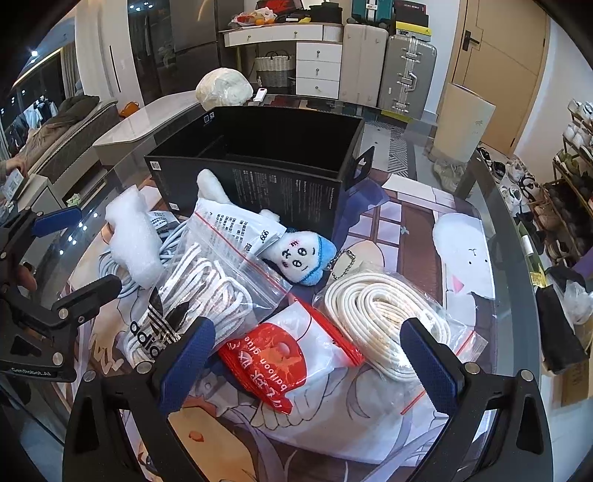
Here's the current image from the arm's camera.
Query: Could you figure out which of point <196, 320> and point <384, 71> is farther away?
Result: My answer is point <384, 71>.
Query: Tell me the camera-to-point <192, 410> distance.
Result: The depth is 11.0 centimeters.
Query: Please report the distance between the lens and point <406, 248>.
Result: Around 18.9 centimeters.
